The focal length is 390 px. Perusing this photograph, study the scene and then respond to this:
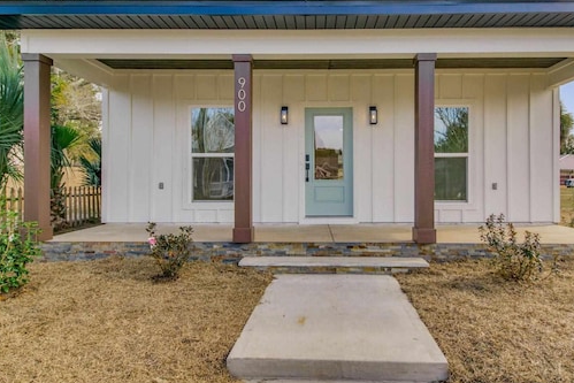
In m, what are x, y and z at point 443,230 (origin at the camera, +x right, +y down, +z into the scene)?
(2.61, 0.65, 6.25)

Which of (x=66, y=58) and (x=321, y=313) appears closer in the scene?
(x=321, y=313)

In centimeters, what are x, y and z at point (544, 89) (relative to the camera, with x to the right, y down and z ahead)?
(483, -192, 695)

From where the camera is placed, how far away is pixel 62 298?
403 cm

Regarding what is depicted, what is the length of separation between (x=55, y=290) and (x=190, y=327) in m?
1.99

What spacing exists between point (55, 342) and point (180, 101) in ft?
17.5

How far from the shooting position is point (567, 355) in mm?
2460

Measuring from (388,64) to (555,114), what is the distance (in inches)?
130

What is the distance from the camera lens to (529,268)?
4.02 m

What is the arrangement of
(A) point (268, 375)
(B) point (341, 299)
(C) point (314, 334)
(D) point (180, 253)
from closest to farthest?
(A) point (268, 375) < (C) point (314, 334) < (B) point (341, 299) < (D) point (180, 253)

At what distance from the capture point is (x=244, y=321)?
3.27m

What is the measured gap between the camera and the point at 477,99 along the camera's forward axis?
23.1 ft

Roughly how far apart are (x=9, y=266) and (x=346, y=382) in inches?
139

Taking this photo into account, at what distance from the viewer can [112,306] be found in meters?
3.76

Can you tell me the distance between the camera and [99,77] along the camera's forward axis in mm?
7237

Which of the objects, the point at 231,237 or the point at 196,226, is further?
the point at 196,226

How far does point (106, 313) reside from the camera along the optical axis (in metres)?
3.58

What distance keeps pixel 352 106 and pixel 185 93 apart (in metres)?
3.14

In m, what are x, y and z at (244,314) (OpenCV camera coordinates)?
(-0.37, 1.09, 3.44)

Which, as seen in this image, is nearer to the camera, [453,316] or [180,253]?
[453,316]

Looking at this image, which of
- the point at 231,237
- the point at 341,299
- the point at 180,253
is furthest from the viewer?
the point at 231,237

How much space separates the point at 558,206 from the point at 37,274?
839cm

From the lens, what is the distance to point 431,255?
514cm
